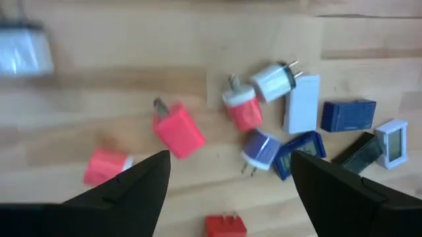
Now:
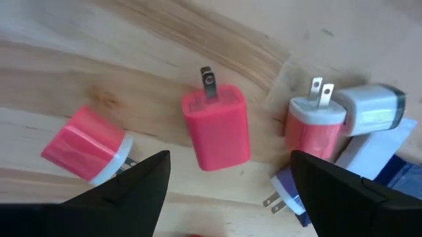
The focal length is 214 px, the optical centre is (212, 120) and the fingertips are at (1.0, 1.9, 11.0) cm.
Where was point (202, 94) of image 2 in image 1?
[159, 115]
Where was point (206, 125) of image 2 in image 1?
[166, 131]
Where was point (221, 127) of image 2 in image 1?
[175, 129]
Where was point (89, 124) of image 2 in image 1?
[103, 156]
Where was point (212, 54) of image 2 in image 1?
[159, 89]
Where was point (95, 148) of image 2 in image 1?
[110, 168]
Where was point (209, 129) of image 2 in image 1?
[169, 133]
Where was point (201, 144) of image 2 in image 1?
[169, 144]
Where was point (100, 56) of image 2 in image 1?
[95, 116]
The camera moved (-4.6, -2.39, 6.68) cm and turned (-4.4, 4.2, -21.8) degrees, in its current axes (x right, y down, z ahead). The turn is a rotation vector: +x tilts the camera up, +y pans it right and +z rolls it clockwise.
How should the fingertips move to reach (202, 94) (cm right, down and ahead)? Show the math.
Same point in image 1: (159, 115)
Lens distortion: small
Without the rotation = (159, 115) rotated by (4.4, -4.2, 21.8) degrees = (151, 76)
Parallax in x = 151 - 202 = -51 px
Pixels from centre = 151 - 212 = -61 px
Depth = (focal length * move right - pixels from centre * move ahead) / parallax = (214 * (-4.6) - (-61) * 6.68) / (-51) = (-984.4 - (-407.48)) / (-51) = -576.92 / (-51) = 11.3 cm
Right of the camera = (x - centre x) * depth / focal length = (202 - 212) * 11.3 / 214 = -0.5 cm
Down from the camera = (y - centre y) * depth / focal length = (94 - 120) * 11.3 / 214 = -1.4 cm
Offset = (right, down, depth) - fingertips = (-0.5, -1.4, 11.3) - (1.0, 1.9, 11.0) = (-1.5, -3.3, 0.3) cm
Between the fingers? no
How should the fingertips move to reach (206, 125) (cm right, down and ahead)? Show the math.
Same point in image 1: (166, 131)
Lens distortion: small
Without the rotation = (166, 131) rotated by (4.4, -4.2, 21.8) degrees = (152, 94)
Parallax in x = 152 - 206 = -54 px
Pixels from centre = 152 - 212 = -60 px
Depth = (focal length * move right - pixels from centre * move ahead) / parallax = (214 * (-4.6) - (-60) * 6.68) / (-54) = (-984.4 - (-400.8)) / (-54) = -583.6 / (-54) = 10.8 cm
Right of the camera = (x - centre x) * depth / focal length = (206 - 212) * 10.8 / 214 = -0.3 cm
Down from the camera = (y - centre y) * depth / focal length = (125 - 120) * 10.8 / 214 = 0.3 cm
Offset = (right, down, depth) - fingertips = (-0.3, 0.3, 10.8) - (1.0, 1.9, 11.0) = (-1.3, -1.6, -0.2) cm
Between the fingers? maybe
